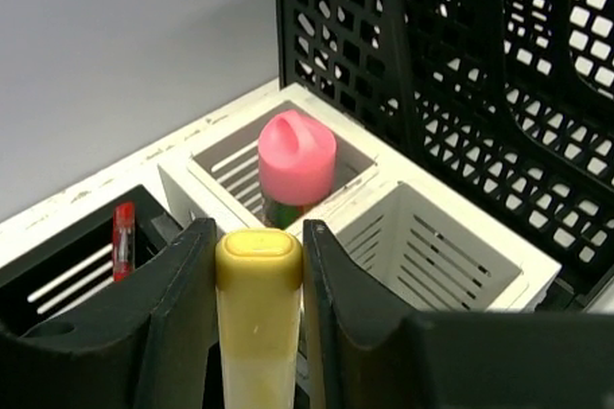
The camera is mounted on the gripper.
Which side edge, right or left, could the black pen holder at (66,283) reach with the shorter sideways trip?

Left

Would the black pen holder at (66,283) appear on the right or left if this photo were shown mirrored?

Right

